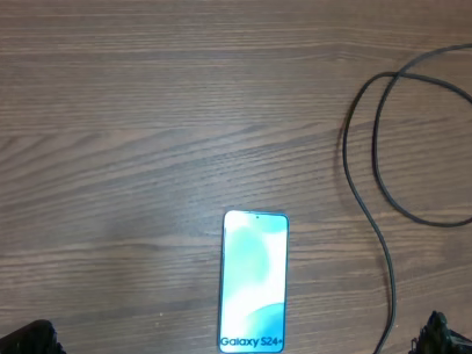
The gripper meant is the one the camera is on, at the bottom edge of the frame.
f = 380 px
Measured at the fingertips, my distance to the phone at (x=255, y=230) is 33.7 centimetres.
